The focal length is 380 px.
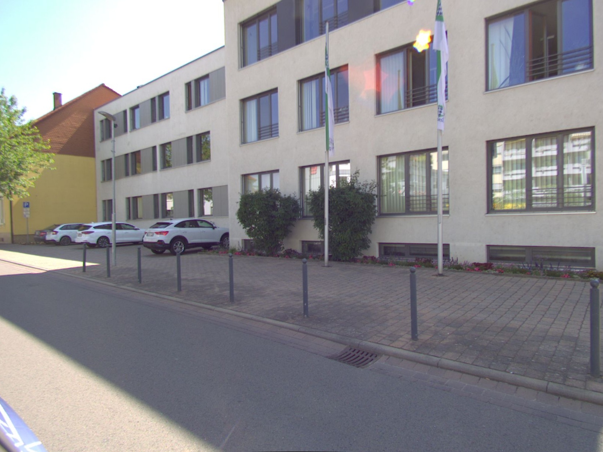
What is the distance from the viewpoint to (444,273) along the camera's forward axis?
8947 millimetres

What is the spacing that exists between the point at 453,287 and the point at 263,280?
14.4ft

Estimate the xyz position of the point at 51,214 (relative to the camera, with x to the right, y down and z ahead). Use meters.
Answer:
(-19.90, -0.91, 29.88)

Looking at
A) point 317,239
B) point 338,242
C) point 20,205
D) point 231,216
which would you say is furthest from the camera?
point 20,205

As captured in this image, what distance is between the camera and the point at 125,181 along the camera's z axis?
29.0m

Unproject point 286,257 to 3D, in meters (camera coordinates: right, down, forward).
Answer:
(-0.51, 1.08, 13.22)

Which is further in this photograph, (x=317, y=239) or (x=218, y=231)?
(x=218, y=231)

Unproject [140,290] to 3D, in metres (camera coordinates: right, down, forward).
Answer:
(-3.69, 1.43, 8.62)

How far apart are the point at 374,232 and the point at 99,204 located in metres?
27.9

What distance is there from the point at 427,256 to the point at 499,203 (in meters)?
2.44

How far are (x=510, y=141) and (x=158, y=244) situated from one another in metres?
13.2

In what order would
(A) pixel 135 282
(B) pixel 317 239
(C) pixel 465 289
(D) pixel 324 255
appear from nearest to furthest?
(C) pixel 465 289 < (A) pixel 135 282 < (D) pixel 324 255 < (B) pixel 317 239

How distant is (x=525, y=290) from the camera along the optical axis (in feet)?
23.7

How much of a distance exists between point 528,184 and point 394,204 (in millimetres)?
4040

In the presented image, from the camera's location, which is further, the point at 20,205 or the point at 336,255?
the point at 20,205

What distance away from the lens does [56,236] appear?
24.6 m

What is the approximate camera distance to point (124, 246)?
23.6 meters

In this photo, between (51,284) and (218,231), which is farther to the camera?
(218,231)

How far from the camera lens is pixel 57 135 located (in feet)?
99.3

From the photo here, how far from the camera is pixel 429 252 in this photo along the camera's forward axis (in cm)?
1234

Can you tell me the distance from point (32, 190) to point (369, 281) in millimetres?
30486

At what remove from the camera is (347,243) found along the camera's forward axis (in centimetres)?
1153

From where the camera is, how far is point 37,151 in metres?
29.2
